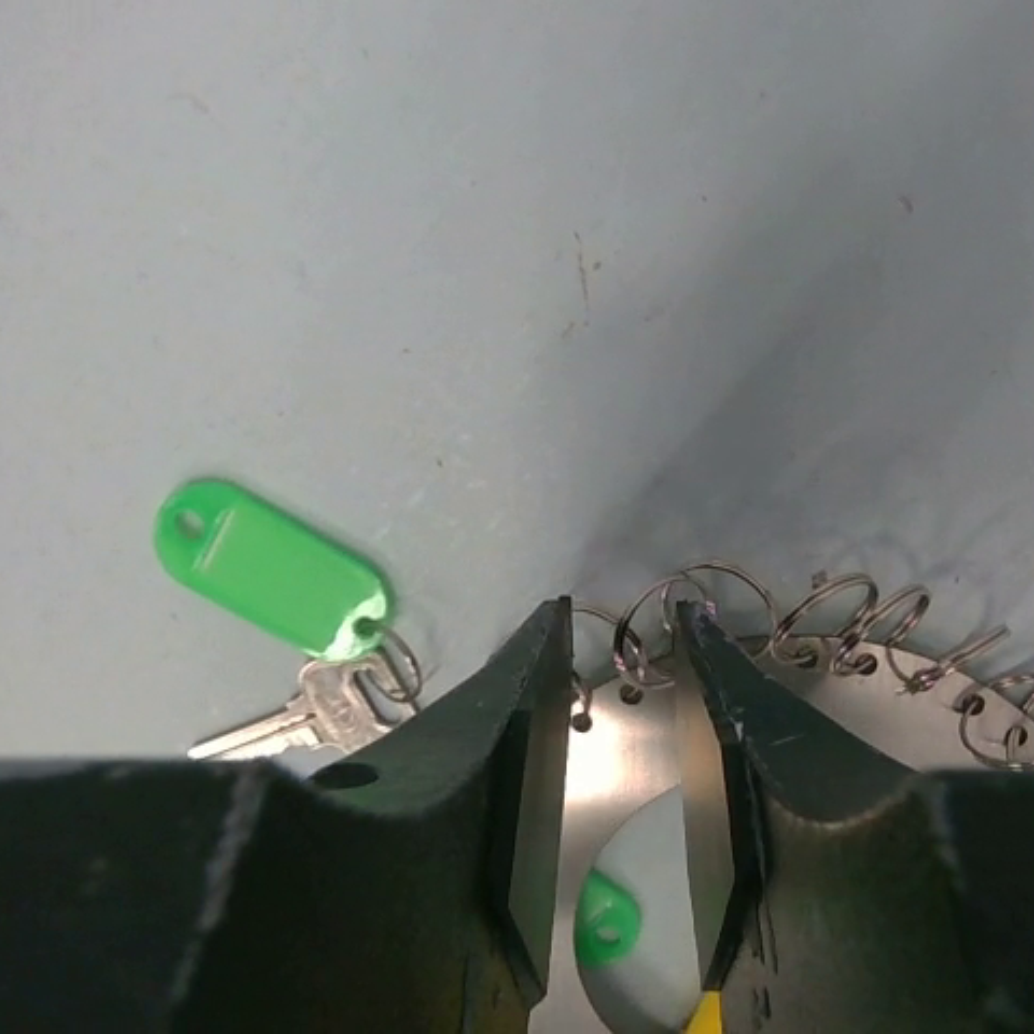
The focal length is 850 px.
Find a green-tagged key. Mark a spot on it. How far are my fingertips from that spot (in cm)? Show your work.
Where the fingertips would meet: pixel (621, 617), depth ~ 14.9 cm
Green-tagged key: pixel (227, 543), depth ~ 16.2 cm
Ahead = object depth - fingertip depth = 16.2 - 14.9 = 1.3 cm
Right of the fingertips ~ -7.6 cm
Down from the fingertips ~ -1.3 cm
Total distance = sqrt(ahead**2 + right**2 + down**2) = sqrt(1.3**2 + (-7.6)**2 + (-1.3)**2) = 7.8 cm
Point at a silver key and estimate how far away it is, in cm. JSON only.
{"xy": [328, 711], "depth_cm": 17.4}
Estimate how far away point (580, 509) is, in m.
0.157
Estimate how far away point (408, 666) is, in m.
0.170
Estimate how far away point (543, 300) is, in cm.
14.6
